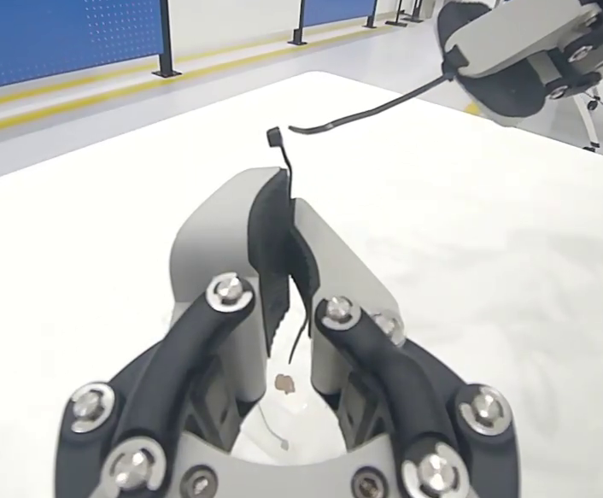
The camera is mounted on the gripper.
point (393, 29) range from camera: 396.8 cm
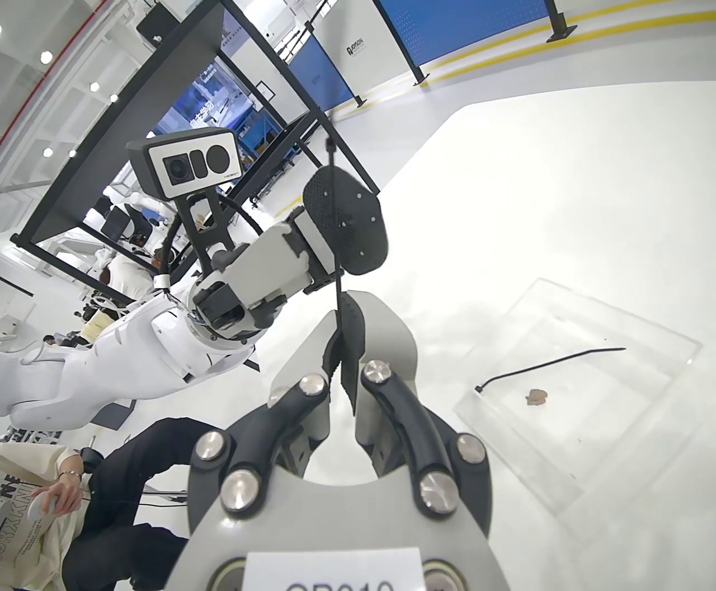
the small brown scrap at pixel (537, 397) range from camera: 18.6 cm
